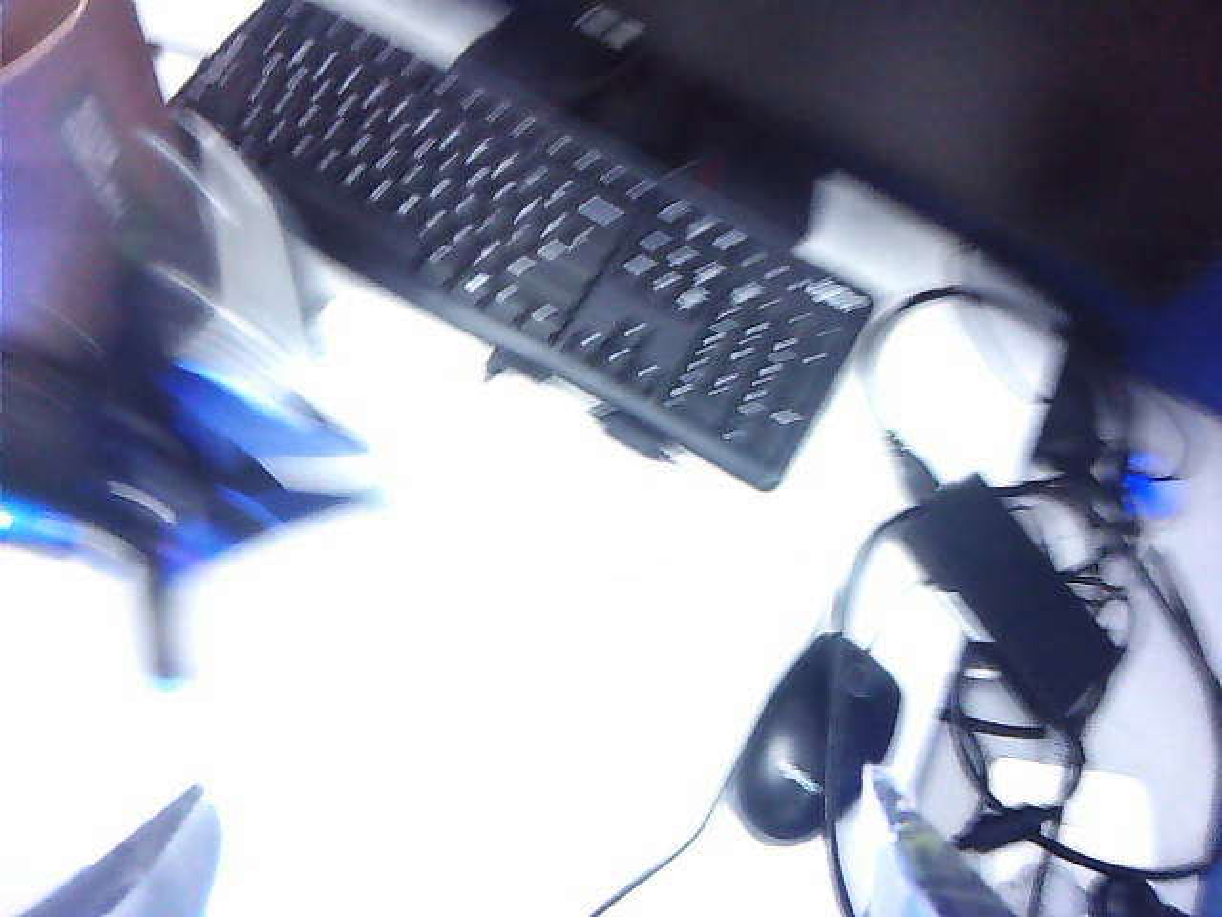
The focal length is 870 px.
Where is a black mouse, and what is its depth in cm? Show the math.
Pixel: (778, 772)
Opposite edges: (758, 832), (871, 657)
Size in pixels = √((871 − 758)² + (832 − 657)²) = 208 px
True size ≈ 10.4 cm
Distance = focal length × true size ÷ size in pixels = 870 × 10.4 ÷ 208 = 43.5 cm
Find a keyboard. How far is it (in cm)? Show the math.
Pixel: (617, 277)
Opposite edges: (229, 38), (818, 410)
Size in pixels = √((818 − 229)² + (410 − 38)²) = 697 px
True size ≈ 43.9 cm
Distance = focal length × true size ÷ size in pixels = 870 × 43.9 ÷ 697 = 54.8 cm
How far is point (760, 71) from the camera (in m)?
0.421
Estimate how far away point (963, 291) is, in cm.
58.9
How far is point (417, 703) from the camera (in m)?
0.433
